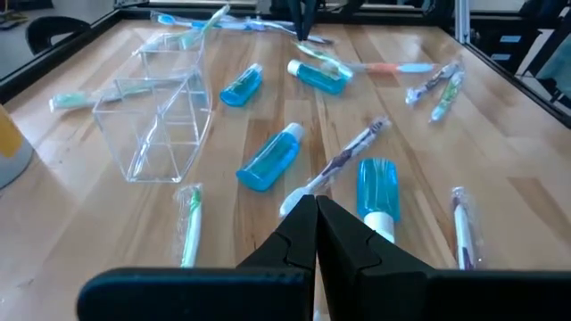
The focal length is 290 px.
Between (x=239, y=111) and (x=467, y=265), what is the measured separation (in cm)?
29.7

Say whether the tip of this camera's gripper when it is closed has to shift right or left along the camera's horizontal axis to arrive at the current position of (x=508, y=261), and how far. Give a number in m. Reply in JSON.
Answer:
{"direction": "right", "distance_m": 0.168}

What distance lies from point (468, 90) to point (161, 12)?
26.68 inches

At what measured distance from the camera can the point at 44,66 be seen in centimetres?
45.3

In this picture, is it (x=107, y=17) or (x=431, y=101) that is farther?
(x=107, y=17)

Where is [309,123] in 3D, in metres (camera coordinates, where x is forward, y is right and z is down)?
(0.366, 0.027, -0.051)

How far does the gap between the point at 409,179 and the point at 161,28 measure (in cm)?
60.2

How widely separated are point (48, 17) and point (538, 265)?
2.569 feet

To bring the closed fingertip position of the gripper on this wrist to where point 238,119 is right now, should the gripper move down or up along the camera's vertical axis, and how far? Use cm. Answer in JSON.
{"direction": "up", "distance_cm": 7.4}

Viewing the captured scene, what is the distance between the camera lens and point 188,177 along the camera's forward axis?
0.291 metres

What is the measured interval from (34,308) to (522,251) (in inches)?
14.59

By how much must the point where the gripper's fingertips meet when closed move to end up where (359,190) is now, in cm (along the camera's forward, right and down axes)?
(15.9, 5.6, 0.6)

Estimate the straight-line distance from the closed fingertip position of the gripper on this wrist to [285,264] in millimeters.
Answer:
51

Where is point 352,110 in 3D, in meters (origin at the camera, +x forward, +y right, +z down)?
(0.393, 0.089, -0.073)

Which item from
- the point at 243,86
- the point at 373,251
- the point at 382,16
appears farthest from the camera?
the point at 382,16

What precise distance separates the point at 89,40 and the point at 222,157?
0.468 metres

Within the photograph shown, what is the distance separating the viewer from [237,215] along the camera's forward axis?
0.849 feet

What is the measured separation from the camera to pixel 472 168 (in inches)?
12.22

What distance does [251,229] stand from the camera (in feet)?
0.813

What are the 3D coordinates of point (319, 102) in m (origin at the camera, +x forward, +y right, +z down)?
(0.405, 0.045, -0.085)

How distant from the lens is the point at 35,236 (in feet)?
0.774

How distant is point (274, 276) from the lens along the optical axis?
1.39 inches

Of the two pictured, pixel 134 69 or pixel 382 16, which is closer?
pixel 134 69

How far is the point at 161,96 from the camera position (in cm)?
40.4

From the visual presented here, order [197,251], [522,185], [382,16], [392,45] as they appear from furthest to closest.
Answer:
[382,16], [392,45], [522,185], [197,251]

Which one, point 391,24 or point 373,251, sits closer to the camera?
point 373,251

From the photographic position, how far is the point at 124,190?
0.275 metres
